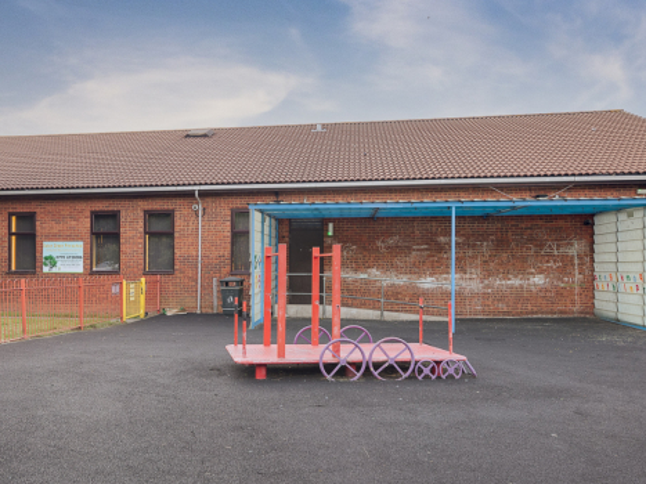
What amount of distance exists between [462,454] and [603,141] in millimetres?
15348

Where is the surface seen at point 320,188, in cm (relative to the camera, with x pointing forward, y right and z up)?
(1544, -11, 146)

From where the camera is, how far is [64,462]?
4.39 m

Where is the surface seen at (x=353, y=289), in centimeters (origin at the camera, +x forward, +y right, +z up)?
(1553, 79, -128)

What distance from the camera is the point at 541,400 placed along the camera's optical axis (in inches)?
265

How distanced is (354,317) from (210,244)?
440 cm

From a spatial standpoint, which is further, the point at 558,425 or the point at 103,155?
the point at 103,155

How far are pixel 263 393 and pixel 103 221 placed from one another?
1116cm

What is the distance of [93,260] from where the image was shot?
15885 mm

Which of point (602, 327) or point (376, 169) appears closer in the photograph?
point (602, 327)

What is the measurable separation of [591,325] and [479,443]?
9640 mm

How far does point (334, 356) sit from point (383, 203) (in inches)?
192

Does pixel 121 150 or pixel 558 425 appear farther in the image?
pixel 121 150

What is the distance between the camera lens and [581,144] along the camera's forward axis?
17.4 meters

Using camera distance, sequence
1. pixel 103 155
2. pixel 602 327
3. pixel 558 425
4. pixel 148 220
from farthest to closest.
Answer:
1. pixel 103 155
2. pixel 148 220
3. pixel 602 327
4. pixel 558 425

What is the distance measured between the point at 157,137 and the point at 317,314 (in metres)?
15.2

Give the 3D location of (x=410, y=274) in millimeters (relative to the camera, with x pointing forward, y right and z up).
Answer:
(15274, 2270, -846)

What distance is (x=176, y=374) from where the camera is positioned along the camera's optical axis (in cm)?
766

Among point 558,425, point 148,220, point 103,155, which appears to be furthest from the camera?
point 103,155

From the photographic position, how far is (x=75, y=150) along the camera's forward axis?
792 inches

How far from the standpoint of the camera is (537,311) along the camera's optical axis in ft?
50.0

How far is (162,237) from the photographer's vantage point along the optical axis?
52.3 ft

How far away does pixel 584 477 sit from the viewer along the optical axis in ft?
14.6
